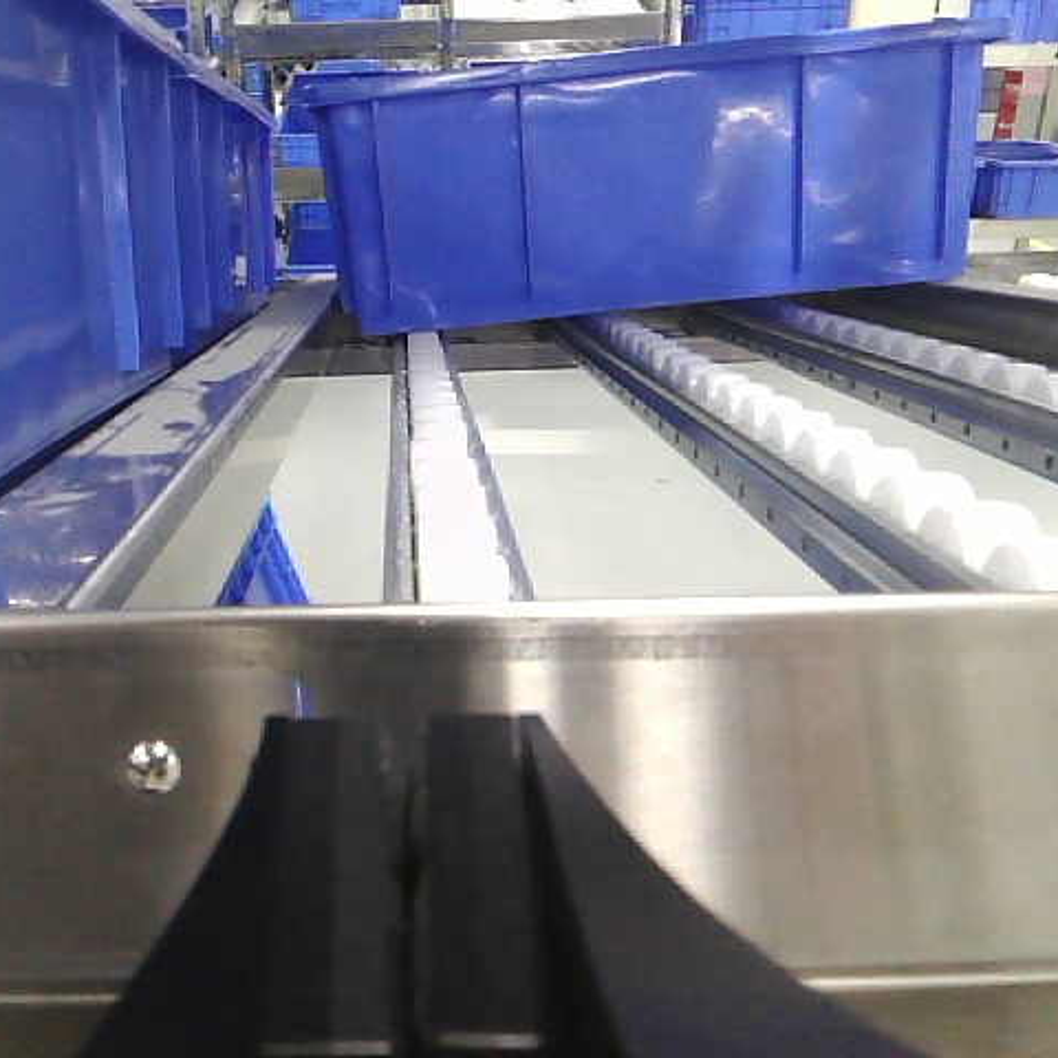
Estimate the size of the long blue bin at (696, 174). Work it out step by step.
Actual size: about 43.3 cm
Opposite edges: (332, 208), (971, 149)
Apparent size = sqrt((971 - 332)^2 + (208 - 149)^2) = 642 px
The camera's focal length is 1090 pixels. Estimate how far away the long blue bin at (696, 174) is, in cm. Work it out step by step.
Depth = focal length * actual size / apparent size = 1090 * 43.3 / 642 = 73.5 cm
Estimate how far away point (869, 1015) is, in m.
0.180
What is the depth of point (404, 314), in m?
0.775
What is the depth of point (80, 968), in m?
0.178
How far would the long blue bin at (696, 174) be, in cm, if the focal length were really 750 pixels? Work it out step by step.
Depth = focal length * actual size / apparent size = 750 * 43.3 / 642 = 50.6 cm
